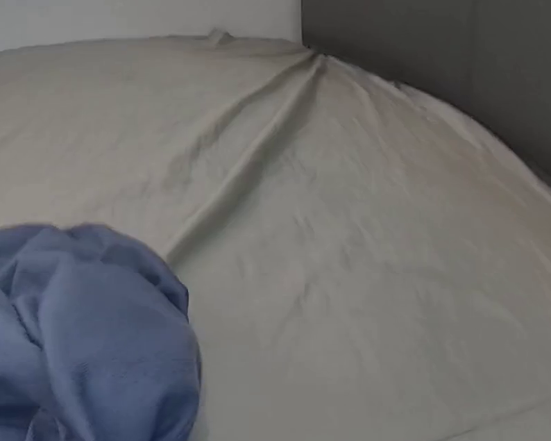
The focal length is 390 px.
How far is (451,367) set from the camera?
202 millimetres

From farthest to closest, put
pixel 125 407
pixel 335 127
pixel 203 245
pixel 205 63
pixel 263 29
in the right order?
pixel 263 29
pixel 205 63
pixel 335 127
pixel 203 245
pixel 125 407

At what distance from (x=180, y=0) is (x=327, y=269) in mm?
1089

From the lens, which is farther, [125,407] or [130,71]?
[130,71]

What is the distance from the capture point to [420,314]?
0.764ft

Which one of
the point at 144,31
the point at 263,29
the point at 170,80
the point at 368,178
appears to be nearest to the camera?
the point at 368,178

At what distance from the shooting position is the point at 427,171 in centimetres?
42.3

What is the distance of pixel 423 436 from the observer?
165mm

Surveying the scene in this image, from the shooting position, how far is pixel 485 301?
25.7 cm

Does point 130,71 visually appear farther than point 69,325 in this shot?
Yes

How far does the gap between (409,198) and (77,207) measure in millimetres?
284

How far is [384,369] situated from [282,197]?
0.539 feet

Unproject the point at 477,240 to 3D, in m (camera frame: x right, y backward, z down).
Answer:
(0.176, -0.321, 0.011)

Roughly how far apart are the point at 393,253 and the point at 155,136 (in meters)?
0.26

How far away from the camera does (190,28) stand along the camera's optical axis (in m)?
1.11

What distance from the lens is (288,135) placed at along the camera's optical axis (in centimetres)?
43.5

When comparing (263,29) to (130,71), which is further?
(263,29)

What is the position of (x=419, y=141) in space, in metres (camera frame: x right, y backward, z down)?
(0.191, -0.501, -0.103)

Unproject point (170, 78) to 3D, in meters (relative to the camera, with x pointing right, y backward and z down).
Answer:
(-0.159, -0.613, -0.237)

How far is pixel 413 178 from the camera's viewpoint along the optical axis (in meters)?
0.40

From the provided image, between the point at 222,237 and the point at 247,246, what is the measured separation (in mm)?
18

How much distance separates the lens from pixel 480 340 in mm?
224

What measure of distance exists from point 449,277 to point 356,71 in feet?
2.21
